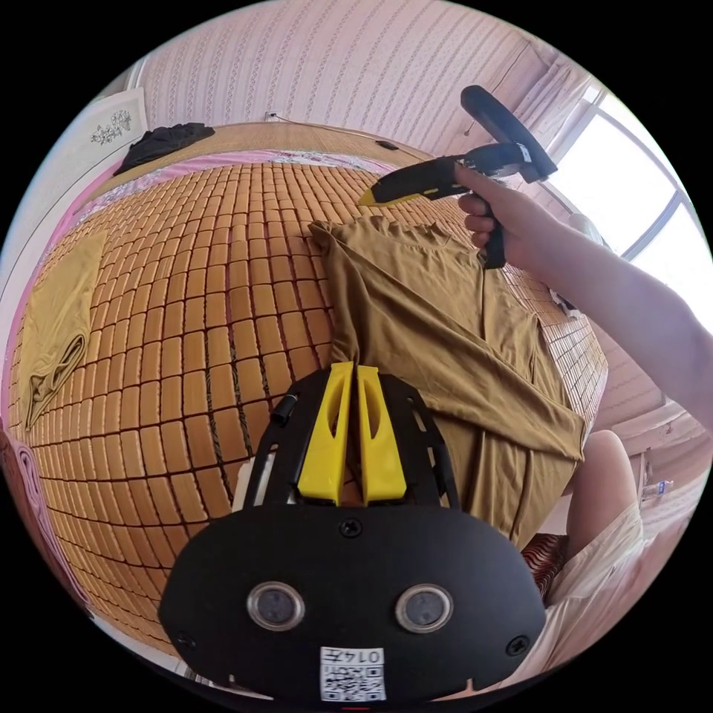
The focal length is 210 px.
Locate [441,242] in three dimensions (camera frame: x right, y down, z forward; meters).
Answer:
(0.153, -0.226, 0.338)

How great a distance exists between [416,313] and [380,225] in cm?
17.7

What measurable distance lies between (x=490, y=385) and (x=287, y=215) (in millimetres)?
349

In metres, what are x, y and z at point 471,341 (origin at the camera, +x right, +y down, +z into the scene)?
(0.138, -0.027, 0.238)

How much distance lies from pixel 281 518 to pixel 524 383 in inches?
12.05

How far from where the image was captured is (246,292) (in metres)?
0.176

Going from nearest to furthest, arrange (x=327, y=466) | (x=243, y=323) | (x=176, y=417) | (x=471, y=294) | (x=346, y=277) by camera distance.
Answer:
(x=327, y=466) < (x=176, y=417) < (x=243, y=323) < (x=346, y=277) < (x=471, y=294)

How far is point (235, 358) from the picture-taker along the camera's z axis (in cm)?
15.3

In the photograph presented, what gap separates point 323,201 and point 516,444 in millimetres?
459

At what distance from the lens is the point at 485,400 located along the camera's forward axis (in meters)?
0.205

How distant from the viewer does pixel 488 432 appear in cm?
19.5

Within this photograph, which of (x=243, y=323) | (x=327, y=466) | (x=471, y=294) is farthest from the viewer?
(x=471, y=294)

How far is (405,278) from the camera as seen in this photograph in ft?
0.835

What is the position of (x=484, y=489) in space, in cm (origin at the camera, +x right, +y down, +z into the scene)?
(12.7, 12.9, 16.8)

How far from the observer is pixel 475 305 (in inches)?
11.31

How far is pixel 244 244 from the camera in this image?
0.644 ft

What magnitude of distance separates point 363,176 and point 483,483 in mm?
635

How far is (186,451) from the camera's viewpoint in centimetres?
11.2

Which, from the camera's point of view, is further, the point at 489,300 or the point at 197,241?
the point at 489,300

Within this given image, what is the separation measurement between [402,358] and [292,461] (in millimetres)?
152

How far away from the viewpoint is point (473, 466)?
0.176 metres

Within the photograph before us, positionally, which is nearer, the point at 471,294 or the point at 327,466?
the point at 327,466
